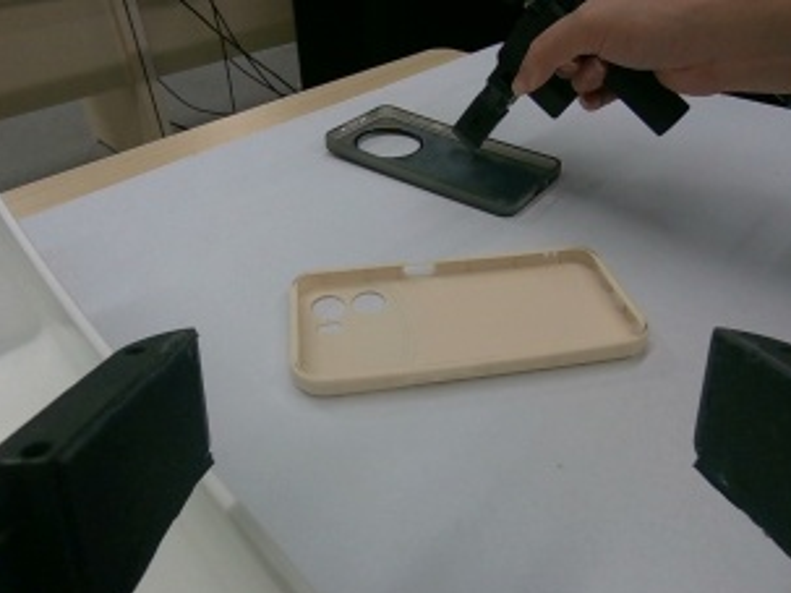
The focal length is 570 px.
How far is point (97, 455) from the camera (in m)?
0.065
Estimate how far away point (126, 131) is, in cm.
178.7
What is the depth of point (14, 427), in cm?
23.8
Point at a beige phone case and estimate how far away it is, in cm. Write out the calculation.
Pixel: (398, 325)
Opposite edges: (291, 338), (625, 296)
Span in the image = sqrt((625 - 291)^2 + (338 - 296)^2) = 337 px
True span: about 17.2 cm
Depth = focal length * true span / span in the image = 570 * 17.2 / 337 = 29.1 cm
